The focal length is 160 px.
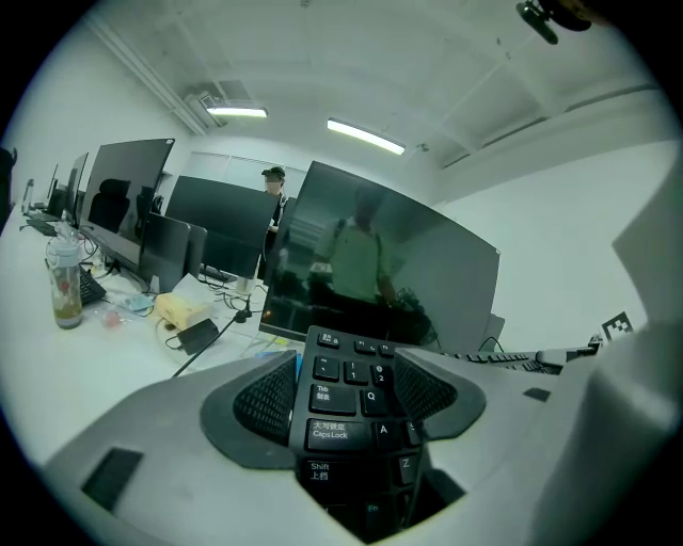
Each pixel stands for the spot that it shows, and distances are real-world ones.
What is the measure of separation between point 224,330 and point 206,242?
0.461 metres

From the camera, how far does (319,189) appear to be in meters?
0.297

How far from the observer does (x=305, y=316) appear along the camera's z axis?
0.956ft

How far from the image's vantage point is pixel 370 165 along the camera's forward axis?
2652 mm

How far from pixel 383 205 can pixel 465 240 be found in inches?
9.92

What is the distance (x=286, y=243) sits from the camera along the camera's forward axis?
0.285 metres

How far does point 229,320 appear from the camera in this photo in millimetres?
418

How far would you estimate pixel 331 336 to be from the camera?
111mm

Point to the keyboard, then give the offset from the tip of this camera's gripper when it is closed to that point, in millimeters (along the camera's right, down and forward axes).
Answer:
(347, 401), offset (-7, 17, -37)

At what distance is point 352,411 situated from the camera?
68 millimetres

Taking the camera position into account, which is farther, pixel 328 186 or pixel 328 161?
pixel 328 161

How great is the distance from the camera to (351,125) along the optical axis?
178.8cm

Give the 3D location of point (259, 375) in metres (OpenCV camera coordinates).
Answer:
(-0.034, 0.042, 0.054)

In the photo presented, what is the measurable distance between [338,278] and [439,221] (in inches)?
11.05

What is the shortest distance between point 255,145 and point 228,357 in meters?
3.597

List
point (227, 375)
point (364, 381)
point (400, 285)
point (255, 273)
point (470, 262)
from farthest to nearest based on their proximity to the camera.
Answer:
point (255, 273)
point (470, 262)
point (400, 285)
point (364, 381)
point (227, 375)

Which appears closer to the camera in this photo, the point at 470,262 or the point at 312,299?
the point at 312,299

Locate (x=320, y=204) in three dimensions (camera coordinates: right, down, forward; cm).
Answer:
(-4.8, -13.1, 29.7)
